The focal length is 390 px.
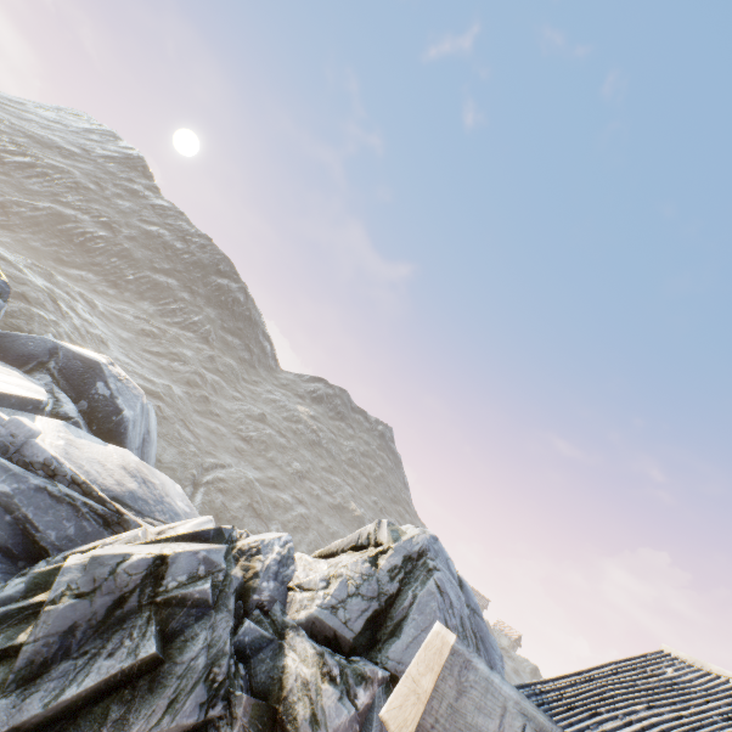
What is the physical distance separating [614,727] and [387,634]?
14.8 ft

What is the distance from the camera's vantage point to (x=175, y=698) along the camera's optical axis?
6.34 m

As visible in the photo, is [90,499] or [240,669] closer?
[240,669]

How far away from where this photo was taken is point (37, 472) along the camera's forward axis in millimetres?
10538

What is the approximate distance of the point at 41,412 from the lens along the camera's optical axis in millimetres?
15002

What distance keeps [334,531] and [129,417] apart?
1633 inches

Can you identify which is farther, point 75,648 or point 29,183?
point 29,183

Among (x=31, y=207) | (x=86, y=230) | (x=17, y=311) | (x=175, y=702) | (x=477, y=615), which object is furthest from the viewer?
(x=86, y=230)

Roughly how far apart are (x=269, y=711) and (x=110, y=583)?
3753 millimetres

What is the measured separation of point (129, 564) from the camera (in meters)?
7.67

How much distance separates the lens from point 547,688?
8.48 metres

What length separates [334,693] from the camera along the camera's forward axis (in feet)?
21.4

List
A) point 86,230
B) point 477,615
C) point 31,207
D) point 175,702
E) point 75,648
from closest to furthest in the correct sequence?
1. point 175,702
2. point 75,648
3. point 477,615
4. point 31,207
5. point 86,230

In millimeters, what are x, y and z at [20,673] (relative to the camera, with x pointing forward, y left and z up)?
(6351, 5610, -4994)

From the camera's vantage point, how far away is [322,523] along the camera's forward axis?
176ft

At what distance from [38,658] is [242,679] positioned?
336 centimetres

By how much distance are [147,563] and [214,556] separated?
1.26 metres

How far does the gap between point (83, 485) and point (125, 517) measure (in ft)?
4.70

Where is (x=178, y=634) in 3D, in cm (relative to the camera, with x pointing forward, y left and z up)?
(729, 351, -502)

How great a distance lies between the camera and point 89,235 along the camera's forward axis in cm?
7264

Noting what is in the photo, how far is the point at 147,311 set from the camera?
72210mm

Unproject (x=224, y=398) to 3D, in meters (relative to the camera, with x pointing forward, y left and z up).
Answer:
(66.41, 24.04, -5.58)

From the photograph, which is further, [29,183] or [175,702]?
[29,183]
